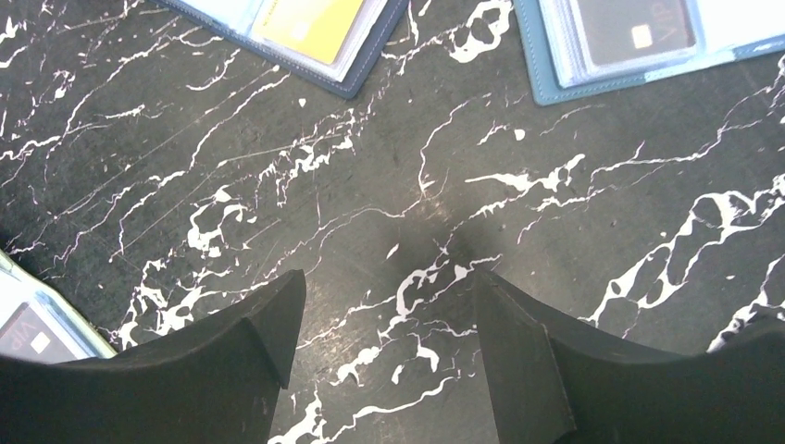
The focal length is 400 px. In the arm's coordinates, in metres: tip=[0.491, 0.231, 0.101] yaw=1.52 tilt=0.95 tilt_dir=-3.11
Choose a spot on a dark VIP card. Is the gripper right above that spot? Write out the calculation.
Dark VIP card: at (633, 28)
Going straight down, the gripper lands at: (403, 269)
Error right in the image ≈ 0.120 m
Error up in the image ≈ 0.121 m
Image right, in the arm's axes = (cos(yaw), sin(yaw)) = (cos(1.52), sin(1.52)) = (0.051, 0.999)
Image up, in the arm's axes = (-sin(yaw), cos(yaw)) = (-0.999, 0.051)
Move = error right × image right + error up × image up = 0.120 × (0.051, 0.999) + 0.121 × (-0.999, 0.051) = (-0.115, 0.126) m
Goal = tip + move = (0.491, 0.231) + (-0.115, 0.126) = (0.376, 0.357) m
Distance to move = √((-0.115)² + 0.126²) = 0.171 m
Lined up (within 0.02 m)? 0.171 ≥ 0.02, so no
